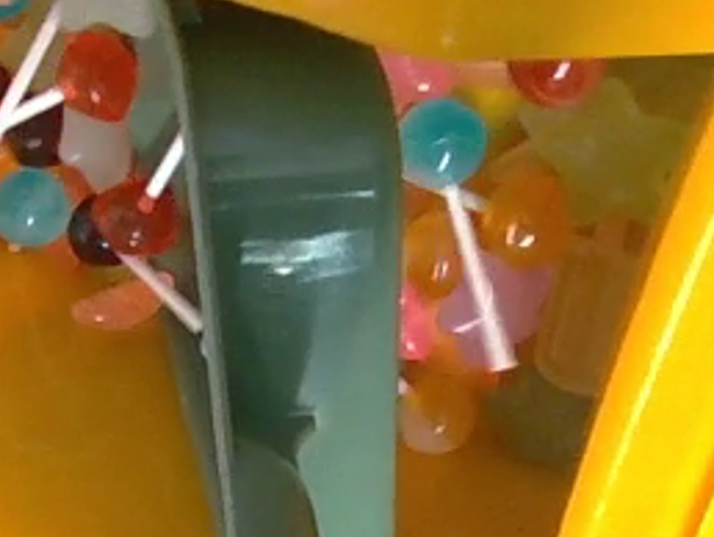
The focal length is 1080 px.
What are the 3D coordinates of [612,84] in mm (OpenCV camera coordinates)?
(36, -26, 161)

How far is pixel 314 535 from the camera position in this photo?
0.317 ft

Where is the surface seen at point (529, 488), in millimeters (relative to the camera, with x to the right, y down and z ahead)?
(30, 38, 186)

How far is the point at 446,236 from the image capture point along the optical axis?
17.5 centimetres

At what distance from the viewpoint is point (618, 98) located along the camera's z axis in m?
0.16

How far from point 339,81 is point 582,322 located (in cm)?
7.7

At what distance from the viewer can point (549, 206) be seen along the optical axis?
6.75 inches

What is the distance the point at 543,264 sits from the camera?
17.4cm

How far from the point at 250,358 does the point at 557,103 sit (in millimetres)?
72

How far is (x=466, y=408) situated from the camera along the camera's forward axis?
19.1 cm

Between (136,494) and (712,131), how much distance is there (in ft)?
0.38

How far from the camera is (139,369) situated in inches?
8.20

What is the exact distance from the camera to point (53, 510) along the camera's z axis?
180 mm

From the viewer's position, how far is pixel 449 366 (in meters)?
0.19

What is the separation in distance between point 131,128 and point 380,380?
3.72 inches

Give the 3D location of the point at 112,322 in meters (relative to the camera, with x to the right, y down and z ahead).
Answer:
(-0.049, 0.011, 0.212)
